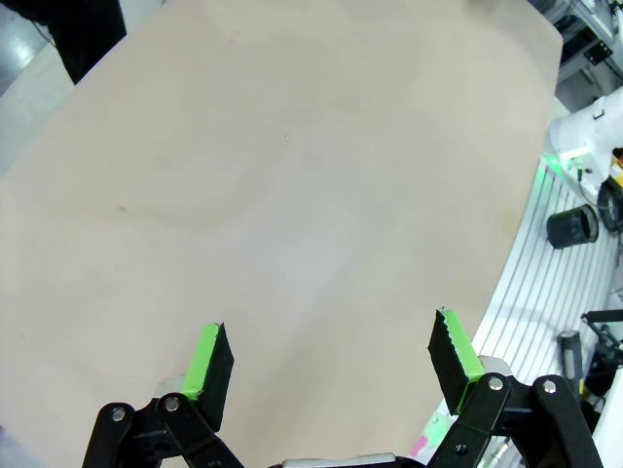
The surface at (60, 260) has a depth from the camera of 32.5 cm.
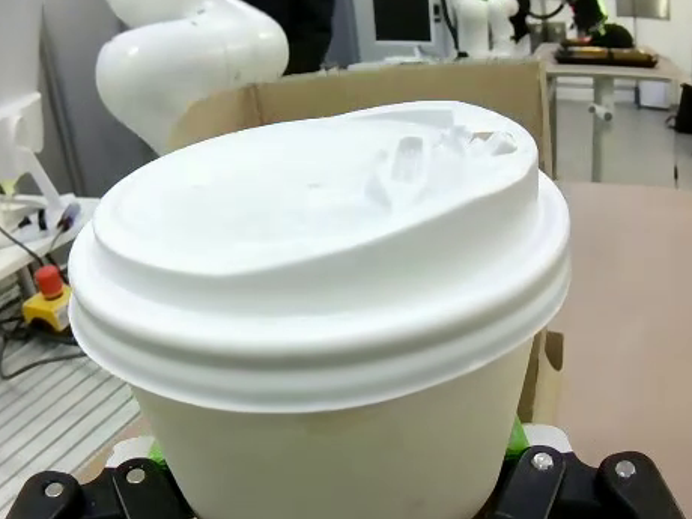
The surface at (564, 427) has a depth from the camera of 30.7 cm.
